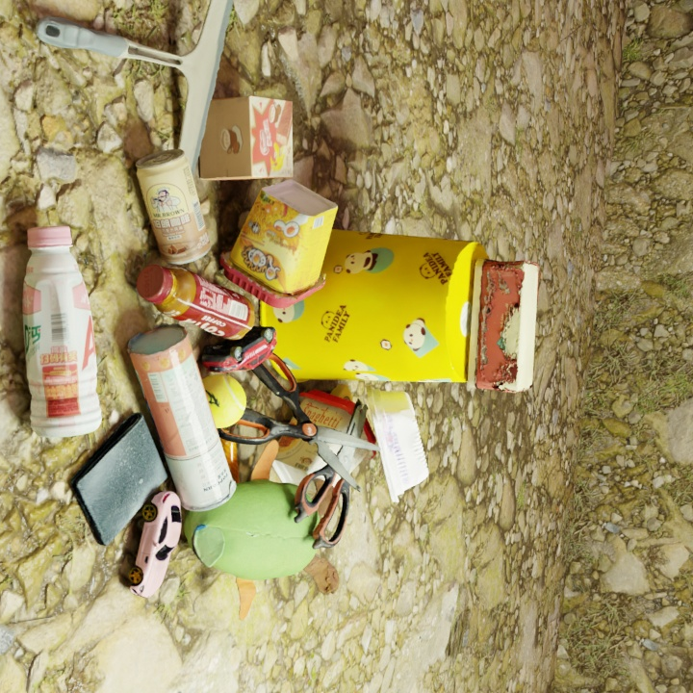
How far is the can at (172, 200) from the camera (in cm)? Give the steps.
Edge pixels: (157, 153), (190, 262)
Physical size across the line of sight ≈ 12.6 cm
Size in the image = √((190 - 157)² + (262 - 153)²) = 114 px
Focal length ≈ 880 px
Distance = focal length × physical size / size in the image = 880 × 12.6 / 114 = 97.3 cm
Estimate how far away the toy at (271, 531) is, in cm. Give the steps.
Edge pixels: (239, 597), (345, 503)
Physical size across the line of sight ≈ 17.9 cm
Size in the image = √((345 - 239)² + (597 - 503)²) = 142 px
Distance = focal length × physical size / size in the image = 880 × 17.9 / 142 = 110.9 cm
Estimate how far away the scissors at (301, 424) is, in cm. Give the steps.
Edge pixels: (235, 418), (359, 488)
Physical size across the line of sight ≈ 18.2 cm
Size in the image = √((359 - 235)² + (488 - 418)²) = 142 px
Distance = focal length × physical size / size in the image = 880 × 18.2 / 142 = 112.8 cm
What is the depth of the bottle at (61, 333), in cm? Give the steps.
Edge pixels: (49, 226), (67, 437)
Physical size across the line of sight ≈ 20.2 cm
Size in the image = √((67 - 49)² + (437 - 226)²) = 212 px
Distance = focal length × physical size / size in the image = 880 × 20.2 / 212 = 83.8 cm
